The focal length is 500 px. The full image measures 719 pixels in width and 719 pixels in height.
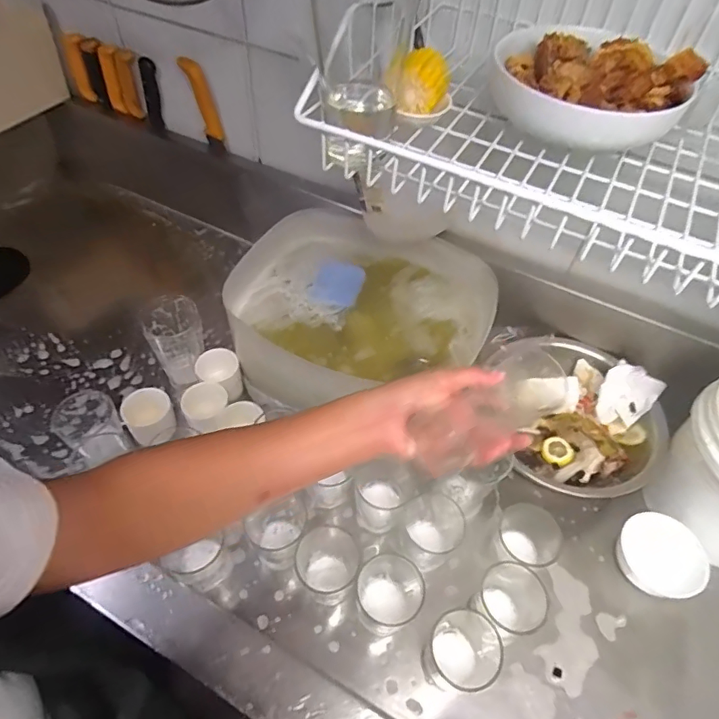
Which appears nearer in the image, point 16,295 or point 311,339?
point 311,339

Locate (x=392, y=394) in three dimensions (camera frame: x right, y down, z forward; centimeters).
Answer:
(3.0, 3.2, 46.2)

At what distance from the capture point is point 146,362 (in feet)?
2.776

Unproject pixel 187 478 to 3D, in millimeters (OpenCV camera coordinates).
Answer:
(-141, 98, 412)

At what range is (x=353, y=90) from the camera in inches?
18.23

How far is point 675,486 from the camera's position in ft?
2.219

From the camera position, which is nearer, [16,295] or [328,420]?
[328,420]

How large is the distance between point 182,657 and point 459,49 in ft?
2.660

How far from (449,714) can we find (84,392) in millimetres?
693

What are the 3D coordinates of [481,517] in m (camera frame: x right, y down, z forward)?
(0.176, 0.228, 0.722)

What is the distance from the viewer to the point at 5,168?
3.330ft

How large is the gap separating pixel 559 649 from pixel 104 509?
0.556m

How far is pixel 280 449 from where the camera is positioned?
1.455 ft

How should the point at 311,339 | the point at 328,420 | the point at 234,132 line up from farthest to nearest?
the point at 234,132 → the point at 311,339 → the point at 328,420

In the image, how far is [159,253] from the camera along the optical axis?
105.5cm

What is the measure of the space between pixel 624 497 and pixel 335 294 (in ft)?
1.708

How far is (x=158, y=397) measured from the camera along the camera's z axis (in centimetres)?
73.9

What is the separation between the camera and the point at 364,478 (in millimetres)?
742

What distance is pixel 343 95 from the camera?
460 millimetres

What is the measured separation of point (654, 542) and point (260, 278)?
68.0 centimetres

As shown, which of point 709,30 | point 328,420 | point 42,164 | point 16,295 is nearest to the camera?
point 328,420

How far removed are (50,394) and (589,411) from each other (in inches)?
33.70

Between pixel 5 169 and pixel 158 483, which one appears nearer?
pixel 158 483
